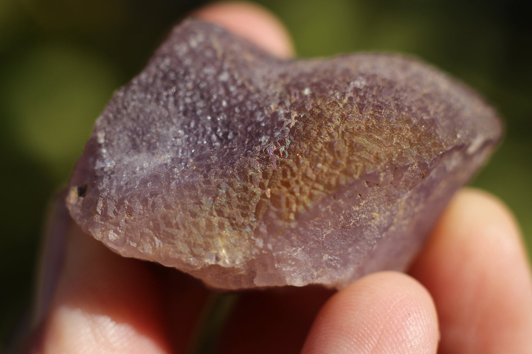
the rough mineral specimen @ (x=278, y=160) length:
5.3 cm.
